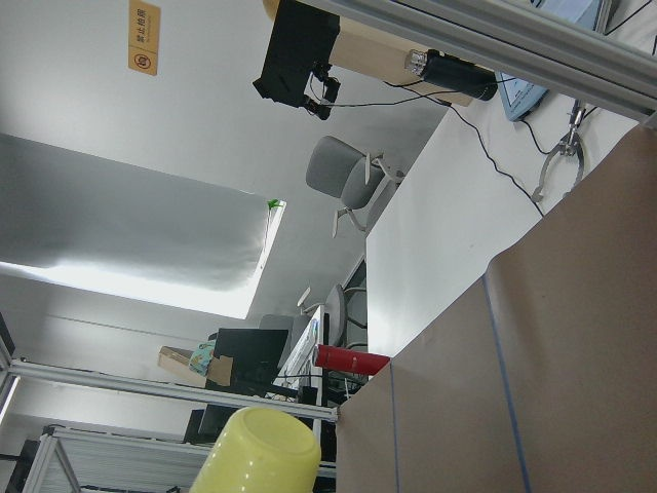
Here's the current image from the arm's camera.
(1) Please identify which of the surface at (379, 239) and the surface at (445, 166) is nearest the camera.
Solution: The surface at (445, 166), it seems.
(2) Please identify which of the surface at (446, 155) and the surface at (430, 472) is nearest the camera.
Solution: The surface at (430, 472), it seems.
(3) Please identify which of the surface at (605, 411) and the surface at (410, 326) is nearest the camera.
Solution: The surface at (605, 411), it seems.
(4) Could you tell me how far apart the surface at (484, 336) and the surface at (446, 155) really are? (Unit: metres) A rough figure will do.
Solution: My estimate is 0.7 metres.
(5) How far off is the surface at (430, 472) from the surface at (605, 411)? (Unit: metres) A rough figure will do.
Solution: ~0.4 metres
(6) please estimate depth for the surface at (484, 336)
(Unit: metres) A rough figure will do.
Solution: Its depth is about 0.8 metres.
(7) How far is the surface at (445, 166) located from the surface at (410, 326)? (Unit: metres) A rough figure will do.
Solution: ~0.5 metres
